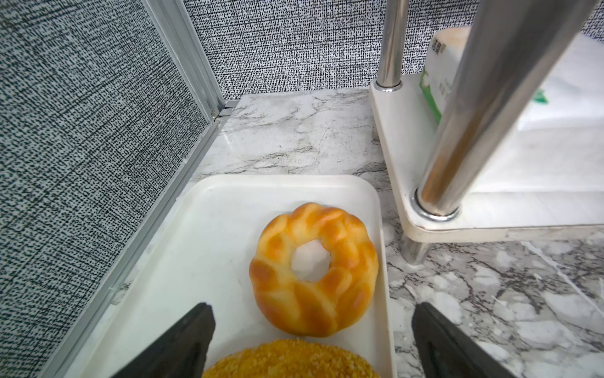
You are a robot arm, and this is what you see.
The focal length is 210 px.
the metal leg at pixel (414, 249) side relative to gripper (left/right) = right
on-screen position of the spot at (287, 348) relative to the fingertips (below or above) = below
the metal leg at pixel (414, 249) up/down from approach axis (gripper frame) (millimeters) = down by 24
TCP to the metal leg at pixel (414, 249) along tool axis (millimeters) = 66
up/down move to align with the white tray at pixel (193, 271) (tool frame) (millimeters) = down by 64
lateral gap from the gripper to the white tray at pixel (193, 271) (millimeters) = left by 108
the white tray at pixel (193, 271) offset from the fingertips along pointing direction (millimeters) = 84
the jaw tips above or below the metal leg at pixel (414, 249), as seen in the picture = below
